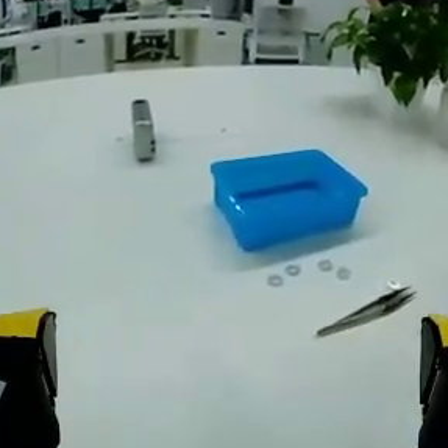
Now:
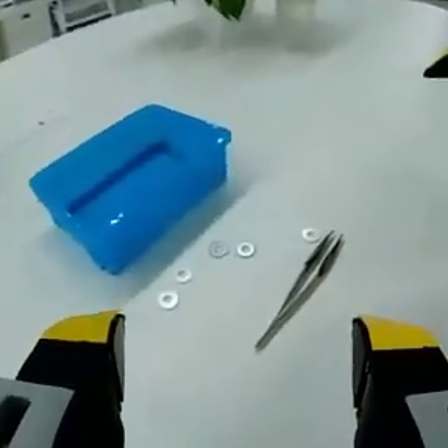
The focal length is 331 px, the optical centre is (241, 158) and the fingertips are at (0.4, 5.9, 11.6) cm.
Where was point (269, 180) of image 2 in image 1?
[383, 235]
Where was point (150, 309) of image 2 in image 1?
[260, 282]
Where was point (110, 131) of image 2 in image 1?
[279, 157]
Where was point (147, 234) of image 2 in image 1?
[278, 236]
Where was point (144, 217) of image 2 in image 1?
[281, 224]
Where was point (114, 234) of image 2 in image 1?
[256, 227]
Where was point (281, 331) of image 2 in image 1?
[340, 333]
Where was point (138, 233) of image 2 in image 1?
[272, 232]
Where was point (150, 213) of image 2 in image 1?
[287, 223]
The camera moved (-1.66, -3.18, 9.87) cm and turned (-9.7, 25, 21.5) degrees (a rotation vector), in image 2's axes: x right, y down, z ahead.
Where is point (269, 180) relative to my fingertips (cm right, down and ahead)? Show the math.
Match in image 1: (383, 235)
Lens distortion: too large to triangulate
Estimated depth ≈ 33.5 cm
Right of the camera = (x − centre x) × depth ÷ focal length = (269 − 241) × 33.5 ÷ 331 = 2.8 cm
Down from the camera = (y − centre y) × depth ÷ focal length = (180 − 158) × 33.5 ÷ 331 = 2.2 cm
Offset = (right, down, depth) − fingertips = (2.8, 2.2, 33.5) − (0.4, 5.9, 11.6) = (2.4, -3.7, 21.9) cm
If I closed now, would that point be between the fingertips? no
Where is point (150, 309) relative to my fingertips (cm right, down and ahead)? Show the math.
Match in image 1: (260, 282)
Lens distortion: too large to triangulate
Estimated depth ≈ 22.1 cm
Right of the camera ≈ -6.8 cm
Down from the camera ≈ 11.2 cm
Offset = (right, down, depth) − fingertips = (-6.8, 11.2, 22.1) − (0.4, 5.9, 11.6) = (-7.2, 5.3, 10.5) cm
If I closed now, would that point be between the fingertips? no
